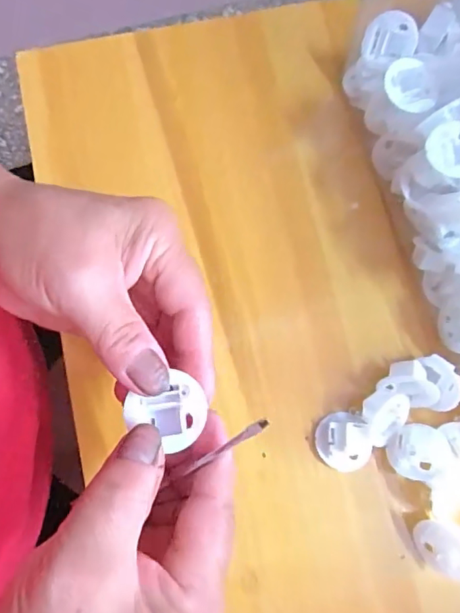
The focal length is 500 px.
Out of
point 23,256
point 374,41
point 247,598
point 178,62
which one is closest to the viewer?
point 23,256

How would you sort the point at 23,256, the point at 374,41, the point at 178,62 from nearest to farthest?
the point at 23,256
the point at 374,41
the point at 178,62

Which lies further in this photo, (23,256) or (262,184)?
(262,184)

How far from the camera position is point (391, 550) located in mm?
297

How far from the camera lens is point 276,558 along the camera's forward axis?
0.290 meters

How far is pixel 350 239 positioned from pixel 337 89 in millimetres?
110

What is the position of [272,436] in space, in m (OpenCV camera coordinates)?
(0.024, 0.078, 0.303)

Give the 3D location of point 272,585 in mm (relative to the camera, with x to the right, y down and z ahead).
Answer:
(24, 158, 287)

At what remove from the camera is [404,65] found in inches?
11.91

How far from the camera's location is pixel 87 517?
6.39 inches

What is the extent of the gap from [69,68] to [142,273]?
0.219m

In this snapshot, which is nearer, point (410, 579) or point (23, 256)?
point (23, 256)

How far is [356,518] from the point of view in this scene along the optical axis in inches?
11.79

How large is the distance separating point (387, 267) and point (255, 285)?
0.089m

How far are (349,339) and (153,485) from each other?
0.180 meters

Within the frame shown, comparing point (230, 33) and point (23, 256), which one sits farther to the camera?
point (230, 33)

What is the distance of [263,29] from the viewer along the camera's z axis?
0.366 meters

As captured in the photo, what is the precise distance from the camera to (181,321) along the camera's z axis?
20.7cm

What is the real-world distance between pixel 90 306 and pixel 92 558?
86mm

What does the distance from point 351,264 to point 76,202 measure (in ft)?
0.662

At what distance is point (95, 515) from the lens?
0.534ft

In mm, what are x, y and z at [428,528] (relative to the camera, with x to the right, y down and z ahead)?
(111, 126, 295)

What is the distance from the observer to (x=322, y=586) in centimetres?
29.1
